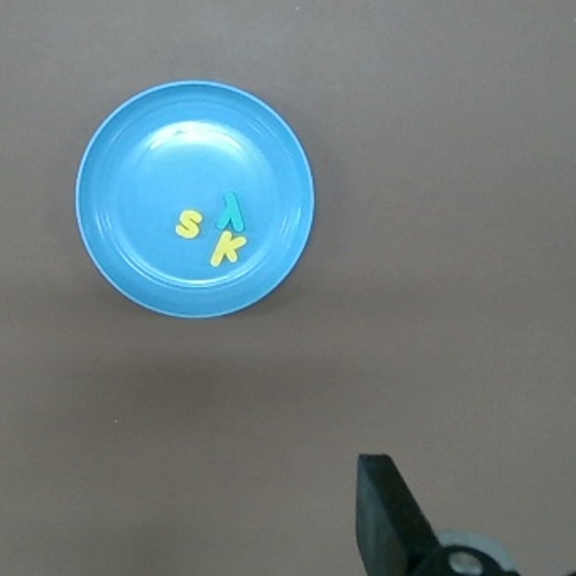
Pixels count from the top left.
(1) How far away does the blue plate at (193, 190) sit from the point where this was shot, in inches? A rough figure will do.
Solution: around 22 inches
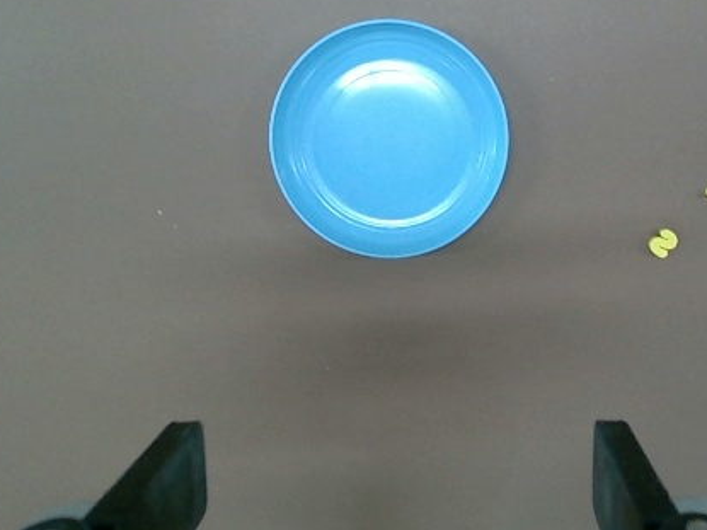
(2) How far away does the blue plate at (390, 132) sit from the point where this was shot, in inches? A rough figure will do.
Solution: around 22 inches
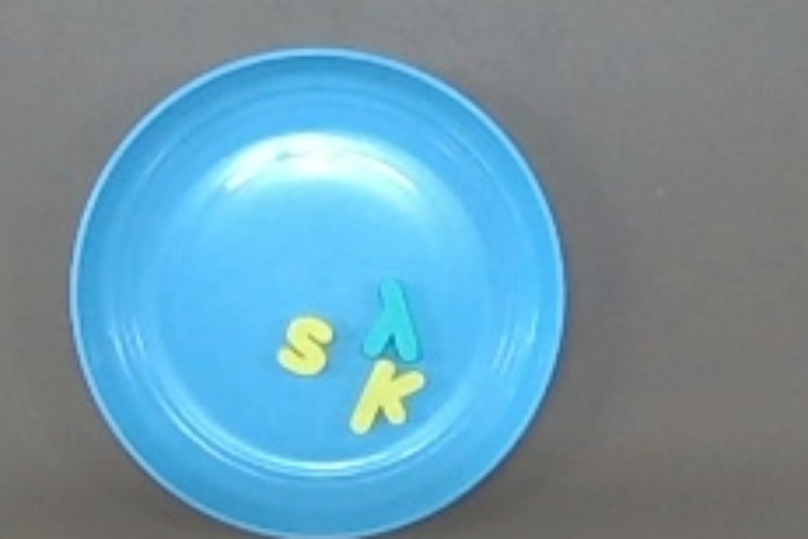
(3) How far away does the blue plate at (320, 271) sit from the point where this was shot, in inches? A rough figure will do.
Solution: around 22 inches
